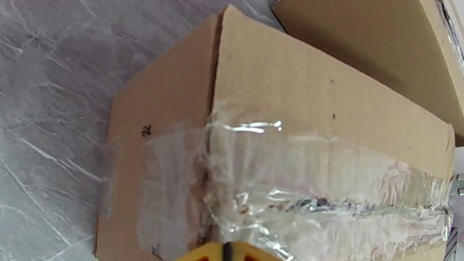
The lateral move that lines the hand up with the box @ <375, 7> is thirteen centimetres to the right.
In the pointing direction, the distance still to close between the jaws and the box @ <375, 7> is twenty-one centimetres.
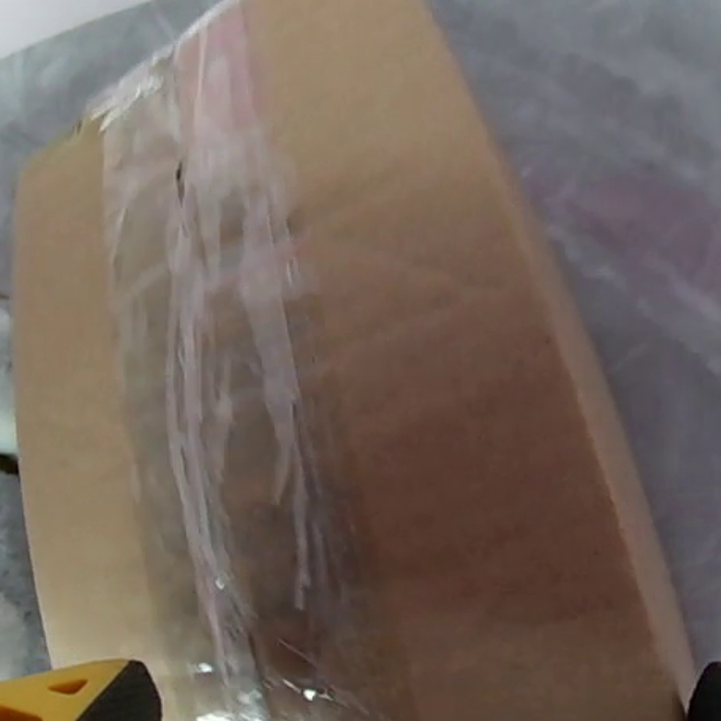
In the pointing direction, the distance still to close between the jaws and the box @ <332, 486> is three centimetres.
